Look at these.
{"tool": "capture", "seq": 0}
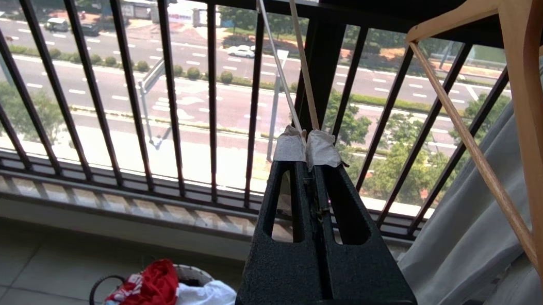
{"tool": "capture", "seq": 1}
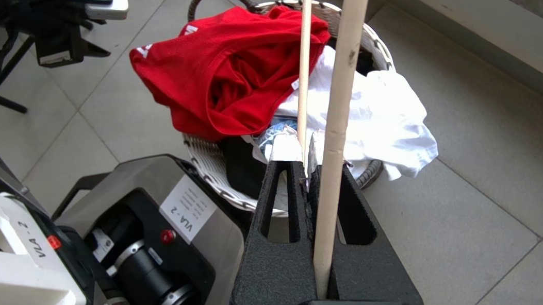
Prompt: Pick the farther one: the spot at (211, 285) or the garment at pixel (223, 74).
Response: spot at (211, 285)

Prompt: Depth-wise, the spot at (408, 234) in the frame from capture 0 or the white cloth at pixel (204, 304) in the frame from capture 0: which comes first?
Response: white cloth at pixel (204, 304) in the frame from capture 0

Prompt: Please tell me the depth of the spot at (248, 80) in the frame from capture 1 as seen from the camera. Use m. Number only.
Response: 0.50

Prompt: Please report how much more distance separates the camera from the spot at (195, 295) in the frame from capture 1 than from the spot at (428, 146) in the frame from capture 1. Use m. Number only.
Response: 0.25

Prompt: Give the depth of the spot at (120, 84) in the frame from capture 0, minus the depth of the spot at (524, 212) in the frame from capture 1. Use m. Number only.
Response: 0.38

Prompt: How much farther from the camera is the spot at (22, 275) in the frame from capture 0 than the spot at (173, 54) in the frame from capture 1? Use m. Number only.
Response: 0.85

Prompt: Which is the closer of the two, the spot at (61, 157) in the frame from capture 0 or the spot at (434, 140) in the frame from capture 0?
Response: spot at (434, 140) in the frame from capture 0

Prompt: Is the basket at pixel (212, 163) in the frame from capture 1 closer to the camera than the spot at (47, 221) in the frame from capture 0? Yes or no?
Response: Yes.

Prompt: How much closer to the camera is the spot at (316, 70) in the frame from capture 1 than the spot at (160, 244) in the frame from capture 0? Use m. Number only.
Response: 0.90

